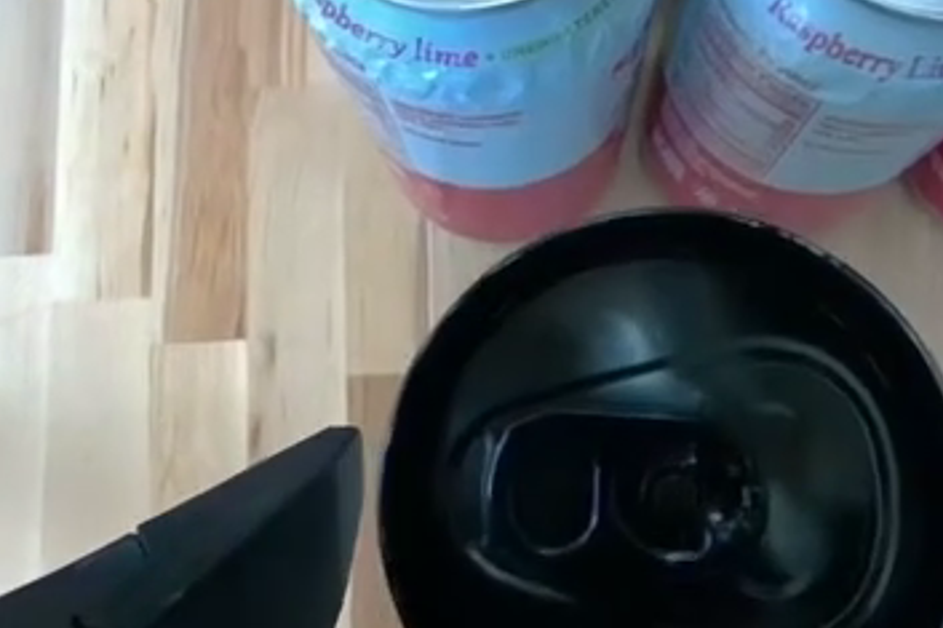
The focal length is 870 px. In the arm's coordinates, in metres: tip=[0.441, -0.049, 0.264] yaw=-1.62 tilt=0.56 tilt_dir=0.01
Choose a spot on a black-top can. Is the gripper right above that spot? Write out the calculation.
Black-top can: at (677, 487)
Going straight down, the gripper lands at: (630, 469)
Error right in the image ~ 0.002 m
Error up in the image ~ -0.003 m
Image right, in the arm's axes = (cos(yaw), sin(yaw)) = (cos(-1.62), sin(-1.62)) = (-0.049, -0.999)
Image up, in the arm's axes = (-sin(yaw), cos(yaw)) = (0.999, -0.049)
Move = error right * image right + error up * image up = 0.002 * (-0.049, -0.999) + (-0.003) * (0.999, -0.049) = (-0.003, -0.002) m
Goal = tip + move = (0.441, -0.049) + (-0.003, -0.002) = (0.438, -0.051) m
Length of the move = sqrt((-0.003)**2 + (-0.002)**2) = 0.004 m
Lined up (within 0.02 m)? 0.004 < 0.02, so yes
